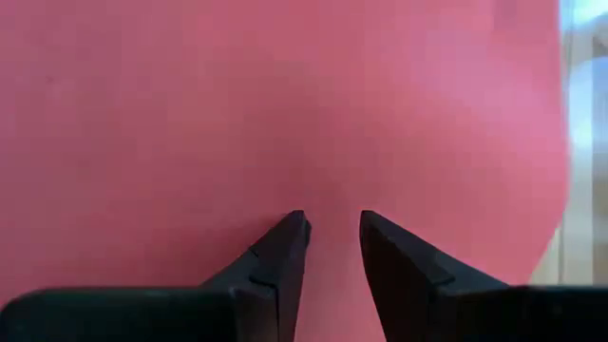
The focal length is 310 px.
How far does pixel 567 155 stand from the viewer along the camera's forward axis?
0.159 m

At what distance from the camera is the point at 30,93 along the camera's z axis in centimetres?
7.9

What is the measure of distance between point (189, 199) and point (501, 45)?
0.160 metres

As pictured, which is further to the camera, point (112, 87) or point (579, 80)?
point (579, 80)

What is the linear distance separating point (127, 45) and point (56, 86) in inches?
0.85

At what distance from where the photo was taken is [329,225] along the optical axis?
4.31 inches

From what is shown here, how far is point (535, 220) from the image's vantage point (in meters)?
0.146

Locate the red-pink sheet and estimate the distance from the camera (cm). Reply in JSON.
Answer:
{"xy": [332, 190], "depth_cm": 11.0}

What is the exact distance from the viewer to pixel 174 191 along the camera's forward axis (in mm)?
92

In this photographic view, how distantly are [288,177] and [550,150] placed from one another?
0.138m

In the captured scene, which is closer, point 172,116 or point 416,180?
point 172,116

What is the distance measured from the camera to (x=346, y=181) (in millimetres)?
112

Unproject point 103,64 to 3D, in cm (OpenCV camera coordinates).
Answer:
(-5.7, -3.1, 8.5)

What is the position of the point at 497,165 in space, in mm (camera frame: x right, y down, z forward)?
(87, -4, 139)

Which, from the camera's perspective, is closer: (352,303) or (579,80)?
(352,303)

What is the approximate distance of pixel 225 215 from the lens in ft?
0.318

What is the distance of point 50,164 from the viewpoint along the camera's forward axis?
80mm

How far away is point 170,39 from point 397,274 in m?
0.092
